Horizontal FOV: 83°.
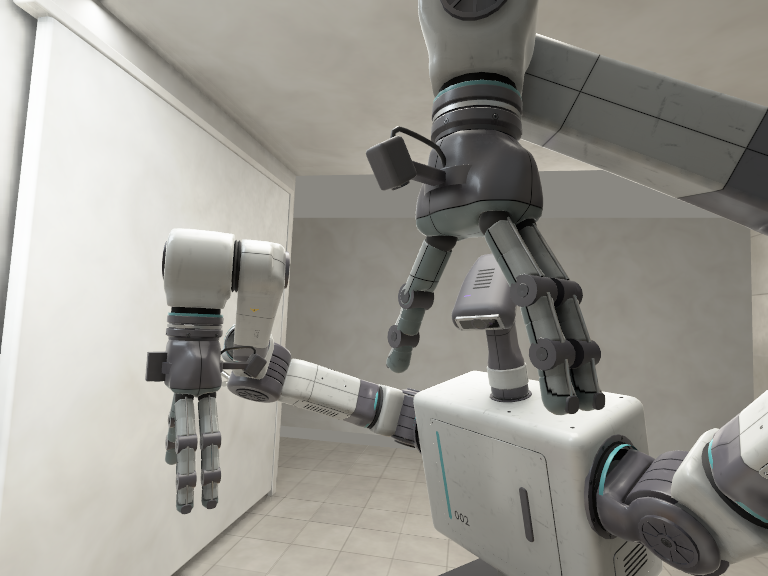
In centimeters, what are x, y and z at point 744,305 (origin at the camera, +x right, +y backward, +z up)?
(369.5, -444.3, -17.9)

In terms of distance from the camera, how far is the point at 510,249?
0.24m

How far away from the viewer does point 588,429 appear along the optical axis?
56.5 cm

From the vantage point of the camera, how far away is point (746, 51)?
1808mm

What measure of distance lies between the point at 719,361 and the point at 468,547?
4.95 m

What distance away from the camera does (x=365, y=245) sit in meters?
5.23

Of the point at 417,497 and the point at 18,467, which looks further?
the point at 417,497

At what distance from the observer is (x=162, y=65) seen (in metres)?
2.04

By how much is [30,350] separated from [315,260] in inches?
157.45

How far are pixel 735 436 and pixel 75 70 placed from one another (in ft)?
6.53

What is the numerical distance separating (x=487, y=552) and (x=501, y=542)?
0.168 ft

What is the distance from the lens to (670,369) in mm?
4517

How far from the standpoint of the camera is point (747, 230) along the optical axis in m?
4.50

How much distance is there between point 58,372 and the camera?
1471mm

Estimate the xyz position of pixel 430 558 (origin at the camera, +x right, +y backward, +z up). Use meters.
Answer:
(0.260, -2.427, -1.515)

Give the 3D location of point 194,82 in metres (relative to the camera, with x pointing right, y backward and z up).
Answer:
(-0.982, -2.246, 1.065)

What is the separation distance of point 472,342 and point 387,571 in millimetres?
2934

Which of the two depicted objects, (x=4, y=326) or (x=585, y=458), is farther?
(x=4, y=326)

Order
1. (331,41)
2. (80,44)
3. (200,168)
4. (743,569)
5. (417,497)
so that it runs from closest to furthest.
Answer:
1. (80,44)
2. (331,41)
3. (200,168)
4. (743,569)
5. (417,497)

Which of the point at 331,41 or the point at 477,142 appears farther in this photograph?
the point at 331,41

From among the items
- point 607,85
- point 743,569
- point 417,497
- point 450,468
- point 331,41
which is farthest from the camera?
point 417,497

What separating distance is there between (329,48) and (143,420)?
1814 millimetres

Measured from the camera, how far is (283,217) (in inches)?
127.21
